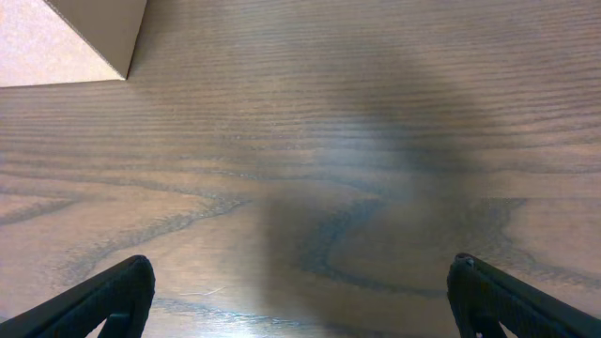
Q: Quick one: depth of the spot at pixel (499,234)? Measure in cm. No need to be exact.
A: 17
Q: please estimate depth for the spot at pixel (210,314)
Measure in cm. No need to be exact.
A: 17
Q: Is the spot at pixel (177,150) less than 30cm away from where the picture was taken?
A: yes
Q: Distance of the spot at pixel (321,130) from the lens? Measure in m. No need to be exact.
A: 0.20
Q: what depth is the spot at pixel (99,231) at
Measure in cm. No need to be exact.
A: 19
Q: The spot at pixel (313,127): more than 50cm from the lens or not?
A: no
